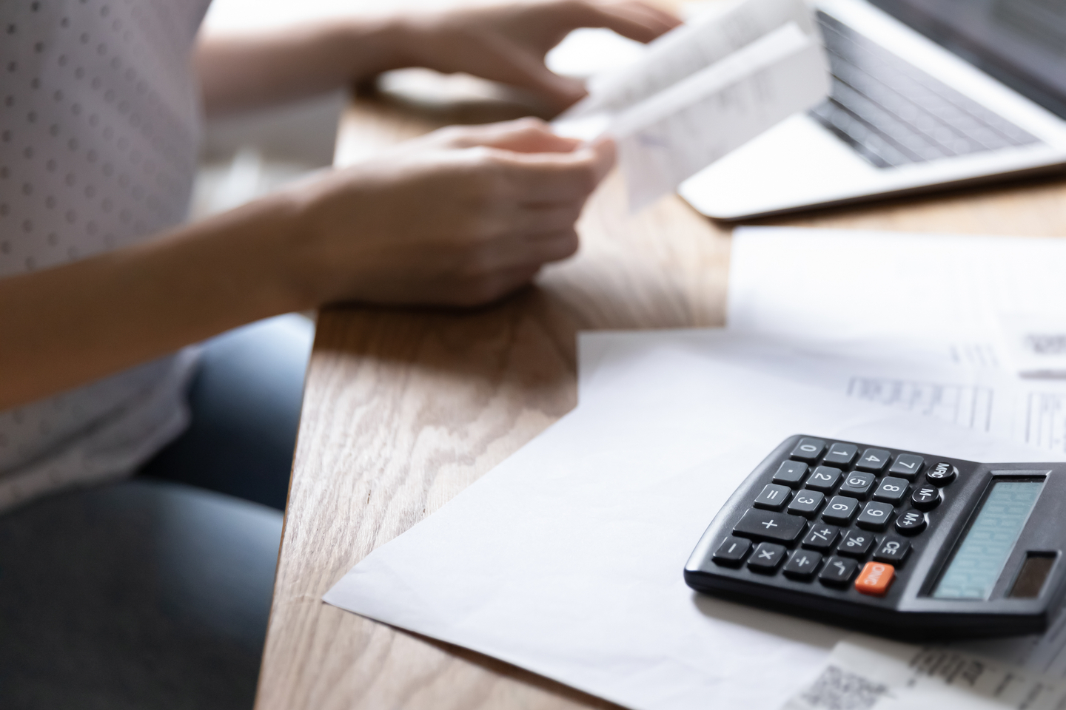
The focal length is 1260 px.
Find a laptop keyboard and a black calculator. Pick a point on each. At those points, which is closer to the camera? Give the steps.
Laptop keyboard: pixel (902, 106), depth ≈ 70.5 cm
Black calculator: pixel (903, 537), depth ≈ 41.3 cm
Comparison: 41.3 < 70.5
Answer: black calculator
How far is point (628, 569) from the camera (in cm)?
42.4
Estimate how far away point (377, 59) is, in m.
0.74
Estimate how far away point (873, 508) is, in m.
0.42
